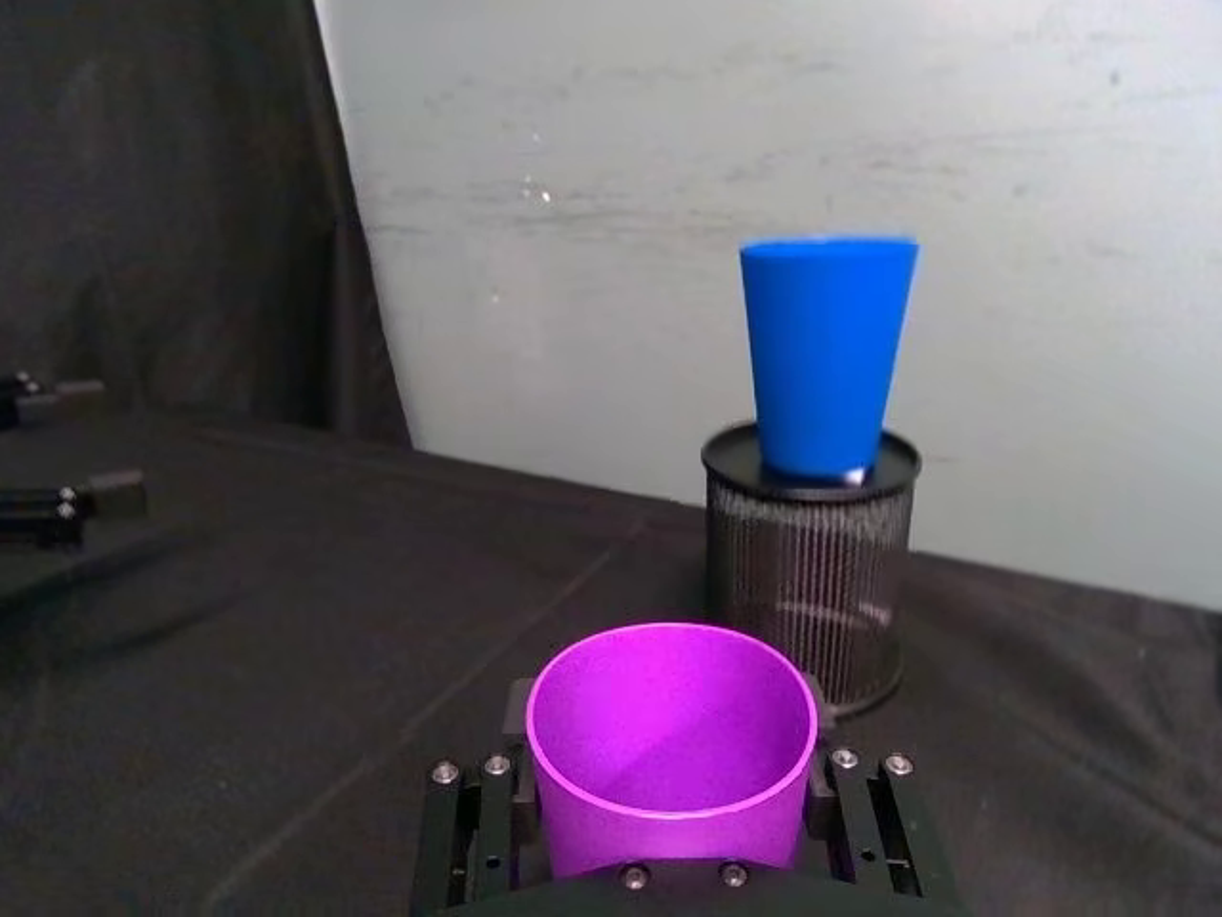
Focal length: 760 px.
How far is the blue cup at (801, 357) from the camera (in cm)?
26.6
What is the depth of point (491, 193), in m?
0.836
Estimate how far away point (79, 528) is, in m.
0.292
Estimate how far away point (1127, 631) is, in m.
0.337
